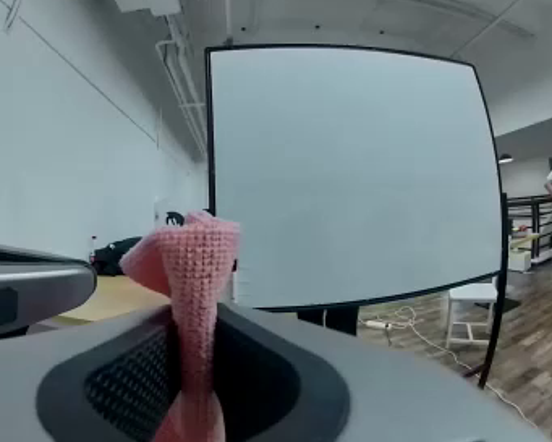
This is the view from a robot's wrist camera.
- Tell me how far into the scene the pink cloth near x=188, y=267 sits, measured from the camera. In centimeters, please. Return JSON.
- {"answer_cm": 8.4}
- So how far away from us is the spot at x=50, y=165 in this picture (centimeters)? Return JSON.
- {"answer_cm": 100.4}
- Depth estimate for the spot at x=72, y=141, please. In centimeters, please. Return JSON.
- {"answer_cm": 118.1}
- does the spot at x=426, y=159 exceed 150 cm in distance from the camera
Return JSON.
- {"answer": false}
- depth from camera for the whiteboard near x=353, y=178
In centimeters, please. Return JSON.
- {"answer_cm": 81.8}
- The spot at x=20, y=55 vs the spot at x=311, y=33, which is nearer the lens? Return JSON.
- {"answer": "spot at x=20, y=55"}
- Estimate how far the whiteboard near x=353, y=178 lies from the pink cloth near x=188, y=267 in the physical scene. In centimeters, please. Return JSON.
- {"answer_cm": 80.3}
